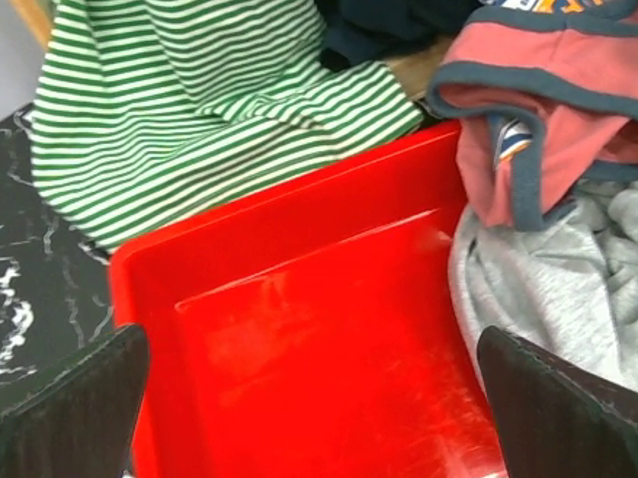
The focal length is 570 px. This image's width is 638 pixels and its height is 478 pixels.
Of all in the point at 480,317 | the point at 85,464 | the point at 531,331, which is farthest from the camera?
the point at 480,317

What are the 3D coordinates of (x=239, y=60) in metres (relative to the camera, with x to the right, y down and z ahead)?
(-0.067, -0.149, 0.481)

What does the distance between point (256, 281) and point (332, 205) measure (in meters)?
0.090

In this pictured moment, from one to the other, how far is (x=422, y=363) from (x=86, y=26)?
14.76 inches

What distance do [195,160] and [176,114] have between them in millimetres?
77

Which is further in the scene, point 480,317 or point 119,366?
point 480,317

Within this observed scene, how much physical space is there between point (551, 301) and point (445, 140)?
148 millimetres

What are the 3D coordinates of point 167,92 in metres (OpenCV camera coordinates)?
(-0.139, -0.135, 0.530)

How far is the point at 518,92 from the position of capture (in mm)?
358

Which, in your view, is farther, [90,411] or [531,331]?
[531,331]

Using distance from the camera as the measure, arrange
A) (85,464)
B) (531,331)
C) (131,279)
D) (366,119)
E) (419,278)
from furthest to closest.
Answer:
(366,119) > (419,278) > (131,279) > (531,331) > (85,464)

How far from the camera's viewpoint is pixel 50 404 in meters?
0.093

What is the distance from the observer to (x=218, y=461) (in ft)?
1.273

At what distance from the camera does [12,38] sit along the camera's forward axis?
604 mm

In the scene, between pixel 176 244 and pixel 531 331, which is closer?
pixel 531 331

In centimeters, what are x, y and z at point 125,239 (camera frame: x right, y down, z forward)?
(-16.3, 0.0, 48.1)

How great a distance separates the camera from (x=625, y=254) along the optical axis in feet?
1.182

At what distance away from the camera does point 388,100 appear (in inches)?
18.99

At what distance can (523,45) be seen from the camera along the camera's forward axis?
370 millimetres

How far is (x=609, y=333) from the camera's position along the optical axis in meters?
0.308

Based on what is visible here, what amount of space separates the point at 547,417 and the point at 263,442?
31.6cm

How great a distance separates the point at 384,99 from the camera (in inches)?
19.01

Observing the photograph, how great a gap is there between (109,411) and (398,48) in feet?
1.406
